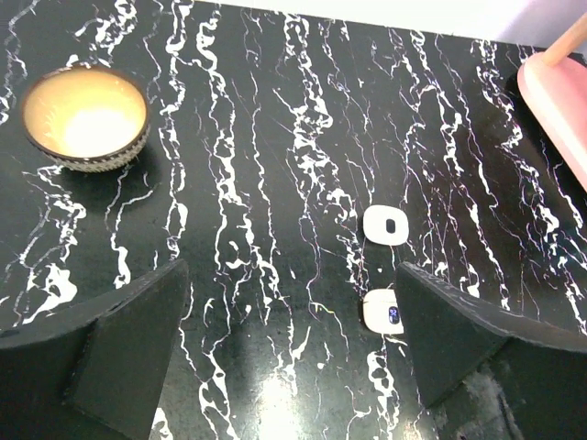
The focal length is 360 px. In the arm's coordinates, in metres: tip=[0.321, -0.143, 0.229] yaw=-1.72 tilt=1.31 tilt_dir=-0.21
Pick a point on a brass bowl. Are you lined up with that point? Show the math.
Brass bowl: at (84, 114)
Spot straight below the gripper: (238, 338)
Offset right in the image ~ -0.179 m
Offset up in the image ~ 0.208 m
Image right, in the arm's axes = (cos(yaw), sin(yaw)) = (cos(-1.72), sin(-1.72)) = (-0.149, -0.989)
Image up, in the arm's axes = (-sin(yaw), cos(yaw)) = (0.989, -0.149)
Move = offset right * image right + offset up * image up = -0.179 * (-0.149, -0.989) + 0.208 * (0.989, -0.149) = (0.232, 0.146) m
Target = tip + move = (0.321, -0.143) + (0.232, 0.146) = (0.553, 0.003) m
Distance to move = sqrt(0.232**2 + 0.146**2) = 0.274 m
Lined up (within 0.02 m)? 0.274 >= 0.02, so no
